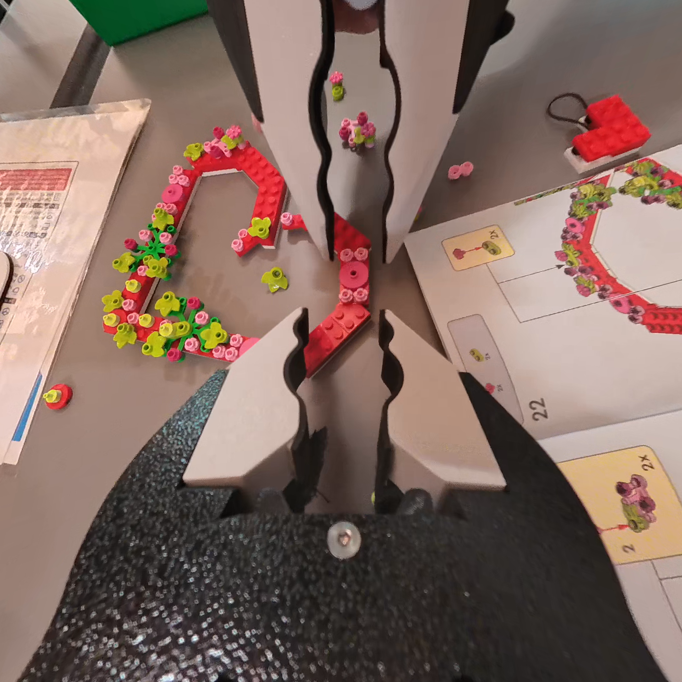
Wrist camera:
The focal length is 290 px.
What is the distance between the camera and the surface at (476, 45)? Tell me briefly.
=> Looks like 9.0 cm.
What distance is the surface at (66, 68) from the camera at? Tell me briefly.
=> Approximately 28.8 cm.
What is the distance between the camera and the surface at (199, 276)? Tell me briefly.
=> Looks like 19.0 cm.
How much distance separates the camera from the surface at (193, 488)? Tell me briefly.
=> Close to 6.1 cm.
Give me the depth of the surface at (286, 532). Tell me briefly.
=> I'd say 5.0 cm.
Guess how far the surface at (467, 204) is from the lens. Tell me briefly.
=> About 16.9 cm from the camera.
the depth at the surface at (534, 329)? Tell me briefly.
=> The surface at (534, 329) sits about 13.7 cm away.
